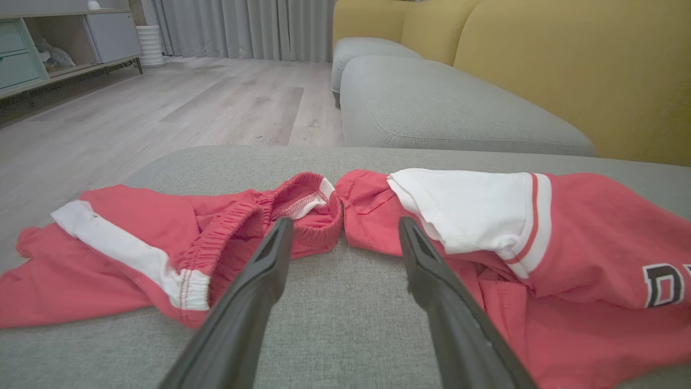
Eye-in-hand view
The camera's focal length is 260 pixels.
The range from the camera to the white ribbed cylinder at [150, 46] is 2431 millimeters.
The camera is separated from the mustard-yellow backrest at [568, 71] by 732 millimeters.
Measured from the camera, the farther of the spot at pixel [263, 199] and the spot at pixel [623, 359] is the spot at pixel [263, 199].
Seen from the camera, the spot at pixel [142, 127] lies at a depth of 1328 millimeters.
The spot at pixel [378, 247] and the spot at pixel [297, 63] differ in depth, and the closer of them is the spot at pixel [378, 247].
A string stretched from the spot at pixel [378, 277] to the white ribbed cylinder at [150, 46] would measure 3333 millimeters.
Out of the spot at pixel [267, 170] and the spot at pixel [378, 277], the one further from the camera is the spot at pixel [267, 170].
